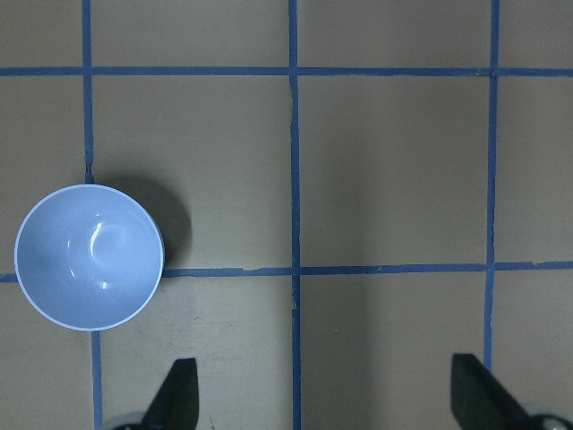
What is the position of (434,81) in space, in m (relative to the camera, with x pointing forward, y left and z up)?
(0.485, -0.163, 0.153)

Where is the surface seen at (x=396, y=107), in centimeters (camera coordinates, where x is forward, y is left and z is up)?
(48.7, -11.9, 12.3)

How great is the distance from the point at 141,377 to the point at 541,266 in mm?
510

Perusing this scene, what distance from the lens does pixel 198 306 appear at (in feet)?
1.643

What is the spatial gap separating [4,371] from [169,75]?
1.304 feet

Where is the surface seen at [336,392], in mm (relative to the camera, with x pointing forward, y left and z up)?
(523, -53, -224)

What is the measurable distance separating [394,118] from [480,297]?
0.249 metres

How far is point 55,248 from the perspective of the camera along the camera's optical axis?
0.455 metres

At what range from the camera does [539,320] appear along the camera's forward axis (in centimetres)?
53.4

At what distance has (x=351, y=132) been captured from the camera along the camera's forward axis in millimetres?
489

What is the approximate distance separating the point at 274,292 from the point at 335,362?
0.117 m

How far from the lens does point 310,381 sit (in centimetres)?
51.9

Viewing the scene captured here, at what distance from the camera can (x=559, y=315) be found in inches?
21.02

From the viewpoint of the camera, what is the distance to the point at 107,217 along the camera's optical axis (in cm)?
47.0

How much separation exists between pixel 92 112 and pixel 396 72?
349 millimetres

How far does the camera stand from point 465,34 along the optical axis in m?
0.479

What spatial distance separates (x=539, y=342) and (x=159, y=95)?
0.560 metres

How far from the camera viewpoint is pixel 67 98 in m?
0.469
